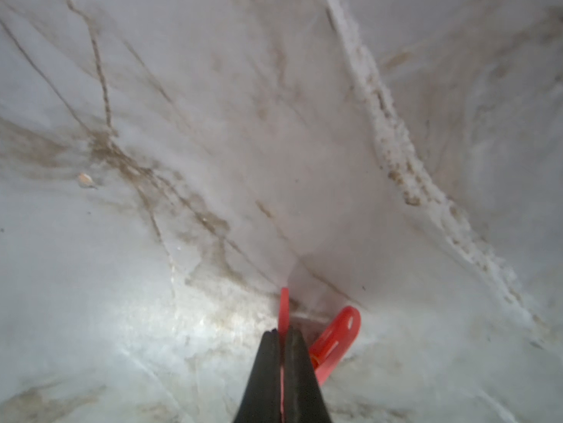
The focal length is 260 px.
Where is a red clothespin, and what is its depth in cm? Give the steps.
Position in the image: (334, 339)
Edges: (321, 334), (345, 352)
Size in pixels = sqrt((345 - 321)^2 + (352 - 334)^2) = 30 px
Real size: about 1.1 cm
Depth = focal length * real size / size in pixels = 260 * 1.1 / 30 = 9.5 cm
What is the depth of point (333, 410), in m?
0.115
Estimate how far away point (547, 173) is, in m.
0.091
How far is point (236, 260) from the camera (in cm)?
10.0
